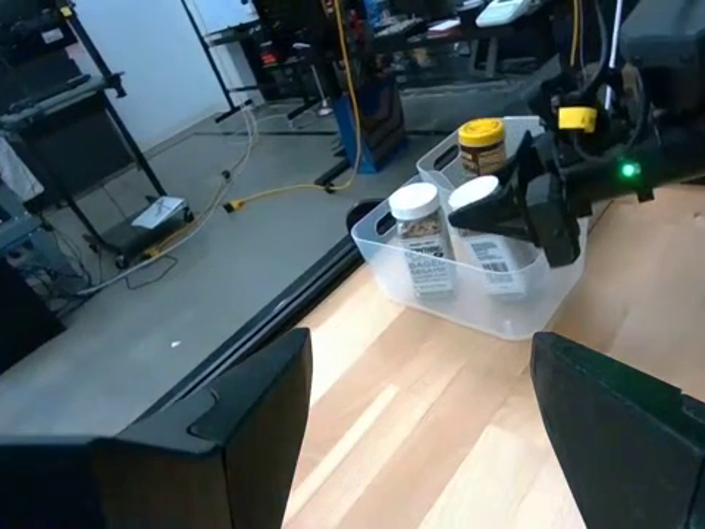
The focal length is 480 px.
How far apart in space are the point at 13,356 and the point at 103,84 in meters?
1.768

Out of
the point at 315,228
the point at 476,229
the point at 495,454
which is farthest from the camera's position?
the point at 315,228

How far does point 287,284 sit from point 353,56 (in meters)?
1.290

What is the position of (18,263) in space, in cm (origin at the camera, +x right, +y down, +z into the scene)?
(-203.3, -0.5, 293.2)

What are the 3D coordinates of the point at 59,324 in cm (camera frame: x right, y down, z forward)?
(-171.7, 34.9, 281.8)

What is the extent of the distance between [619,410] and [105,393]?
2.499 meters

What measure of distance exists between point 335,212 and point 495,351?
268.1 cm

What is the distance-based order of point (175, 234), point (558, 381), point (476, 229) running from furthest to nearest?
point (175, 234)
point (476, 229)
point (558, 381)

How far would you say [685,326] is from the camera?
1.194ft

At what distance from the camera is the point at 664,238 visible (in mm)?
455

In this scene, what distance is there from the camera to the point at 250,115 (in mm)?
5765

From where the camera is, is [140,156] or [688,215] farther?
[140,156]

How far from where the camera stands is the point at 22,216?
9.270ft

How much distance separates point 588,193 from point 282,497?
1.070ft

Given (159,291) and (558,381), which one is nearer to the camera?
(558,381)

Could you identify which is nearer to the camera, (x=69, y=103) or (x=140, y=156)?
(x=69, y=103)

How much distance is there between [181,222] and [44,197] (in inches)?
54.20

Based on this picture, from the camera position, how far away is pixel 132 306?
2.830 m

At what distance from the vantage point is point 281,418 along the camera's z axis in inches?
3.22

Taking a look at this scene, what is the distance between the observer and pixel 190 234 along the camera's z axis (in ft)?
11.332

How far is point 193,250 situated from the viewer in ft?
10.593

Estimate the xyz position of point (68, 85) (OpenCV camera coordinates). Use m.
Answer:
(-1.905, -1.198, 3.233)

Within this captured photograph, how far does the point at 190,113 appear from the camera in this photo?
5.497 m
